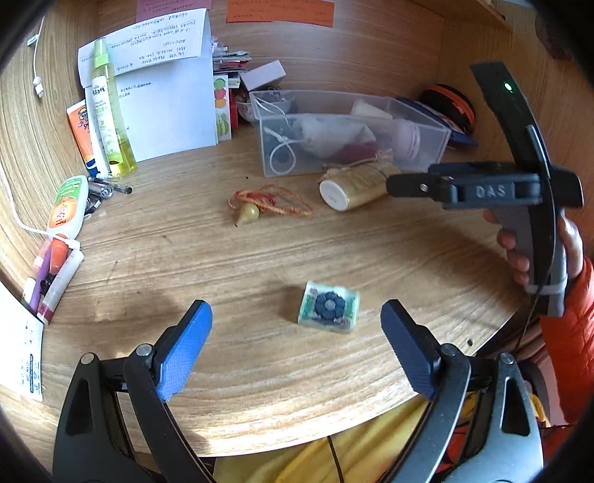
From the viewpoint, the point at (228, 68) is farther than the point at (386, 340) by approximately 12.6 centimeters.
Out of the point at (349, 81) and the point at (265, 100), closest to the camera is the point at (265, 100).
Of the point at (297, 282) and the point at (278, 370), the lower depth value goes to the point at (278, 370).
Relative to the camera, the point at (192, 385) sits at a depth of 10.1 centimeters.
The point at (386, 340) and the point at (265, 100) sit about 35.1 centimeters from each other.
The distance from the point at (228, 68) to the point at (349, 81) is 28.1 centimeters.
